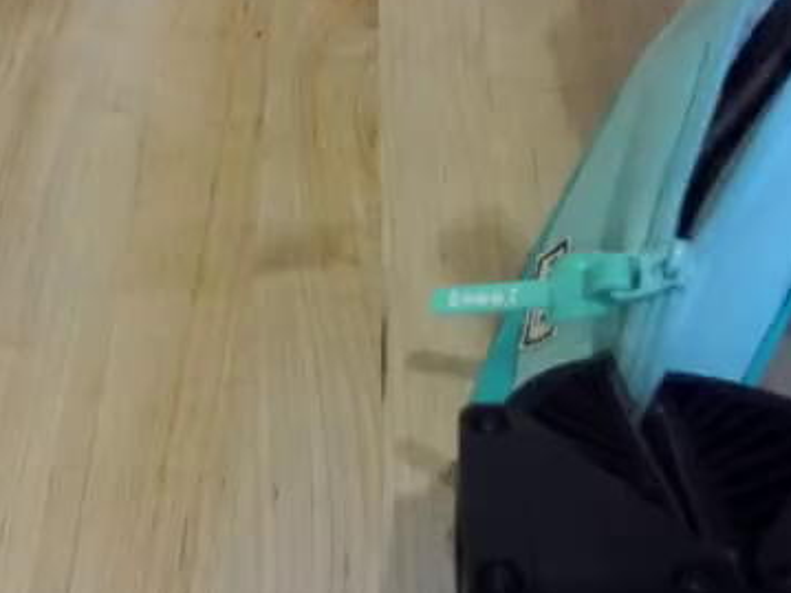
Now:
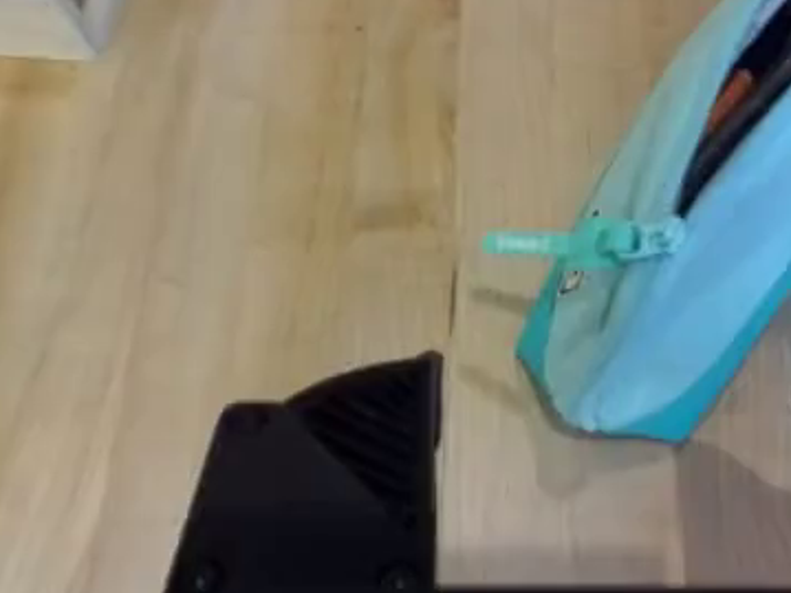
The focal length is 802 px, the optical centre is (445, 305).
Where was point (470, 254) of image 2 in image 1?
[402, 300]
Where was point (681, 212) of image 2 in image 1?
[685, 238]
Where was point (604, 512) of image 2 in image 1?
out of view
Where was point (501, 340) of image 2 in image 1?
[443, 406]
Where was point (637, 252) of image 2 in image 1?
[639, 289]
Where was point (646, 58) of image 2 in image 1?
[592, 76]
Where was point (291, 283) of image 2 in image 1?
[174, 338]
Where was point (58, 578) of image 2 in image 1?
out of view
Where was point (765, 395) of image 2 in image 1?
hidden
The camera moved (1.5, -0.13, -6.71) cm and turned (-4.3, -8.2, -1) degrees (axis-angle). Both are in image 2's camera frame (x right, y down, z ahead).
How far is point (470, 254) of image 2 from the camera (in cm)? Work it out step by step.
Same point in image 1: (402, 300)
Lens distortion: small
Corrected for the turn = (402, 300) rotated by (4.3, 8.2, 1) degrees = (518, 240)
Parallax in x = 518 - 470 = 48 px
Pixels from centre = 518 - 445 = 73 px
Depth = (focal length × move right - pixels from centre × move ahead) / parallax = (802 × 1.5 - 73 × (-6.71)) / 48 = (1203 - (-489.83)) / 48 = 1692.83 / 48 = 35.3 cm
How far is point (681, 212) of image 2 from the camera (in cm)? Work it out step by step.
Same point in image 1: (685, 238)
Lens distortion: small
Corrected for the turn = (685, 238) rotated by (4.3, 8.2, 1) degrees = (821, 177)
Parallax in x = 821 - 681 = 140 px
Pixels from centre = 821 - 445 = 376 px
Depth = (focal length × move right - pixels from centre × move ahead) / parallax = (802 × 1.5 - 376 × (-6.71)) / 140 = (1203 - (-2522.96)) / 140 = 3725.96 / 140 = 26.6 cm
